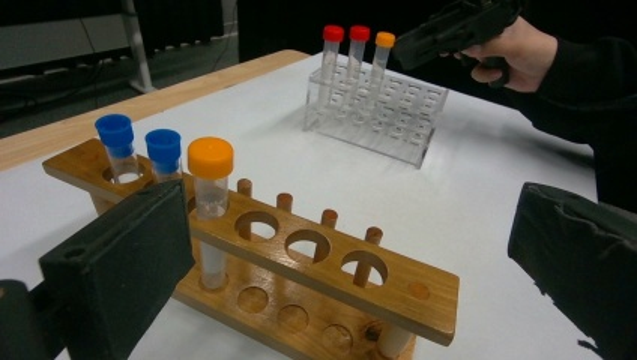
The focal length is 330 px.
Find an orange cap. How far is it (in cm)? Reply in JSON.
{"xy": [211, 153], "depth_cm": 15.1}
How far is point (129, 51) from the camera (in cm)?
204.3
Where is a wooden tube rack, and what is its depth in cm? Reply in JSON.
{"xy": [317, 312], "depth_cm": 21.3}
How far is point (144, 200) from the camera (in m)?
0.072
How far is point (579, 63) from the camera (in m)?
0.360
